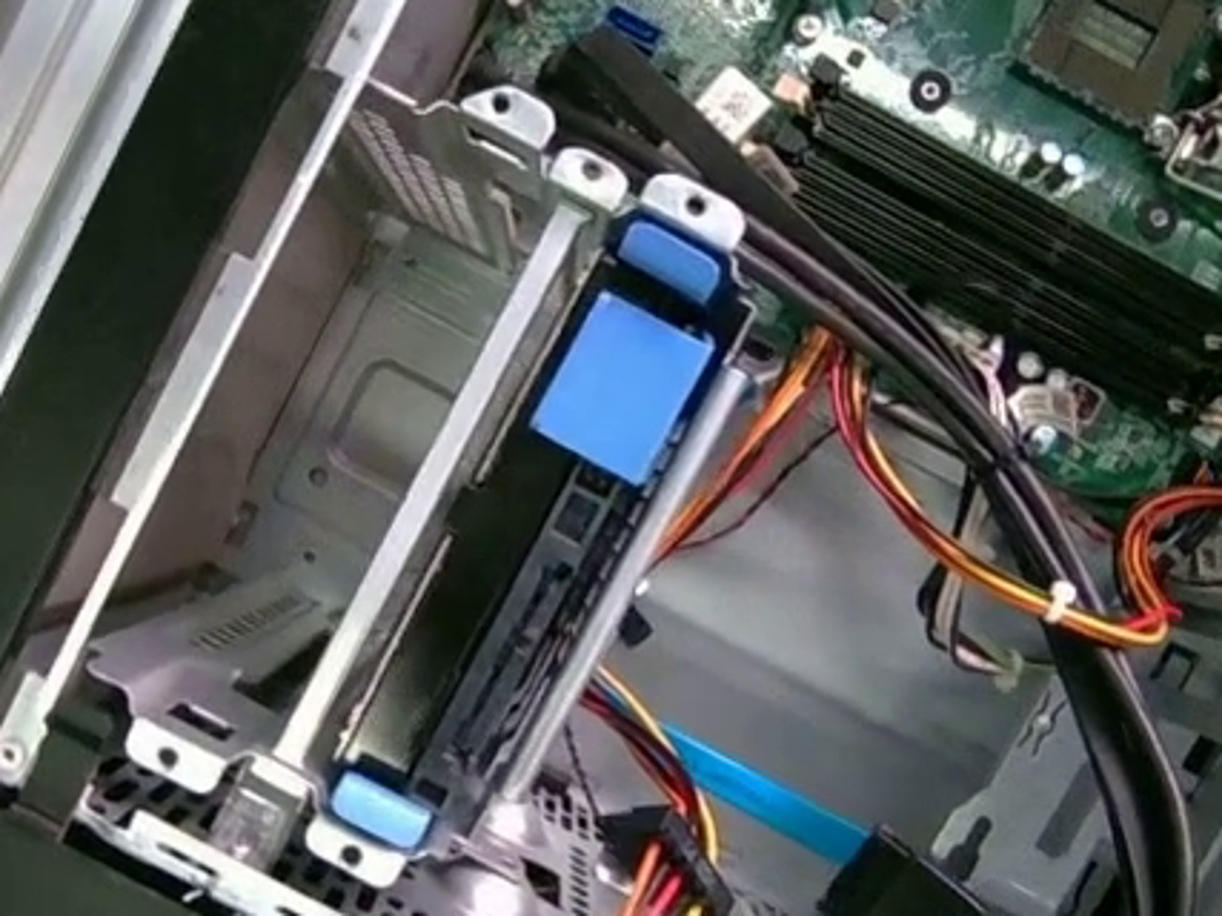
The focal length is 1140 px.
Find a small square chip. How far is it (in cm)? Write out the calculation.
Position in the image: (1117, 32)
Edges: (1051, 0), (1180, 69)
Size in the image = sqrt((1180 - 1051)^2 + (69 - 0)^2) = 146 px
True size ≈ 4.1 cm
Distance = focal length * true size / size in the image = 1140 * 4.1 / 146 = 32.0 cm
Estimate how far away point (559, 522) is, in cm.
19.7
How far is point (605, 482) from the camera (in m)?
0.195
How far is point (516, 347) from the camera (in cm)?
19.1
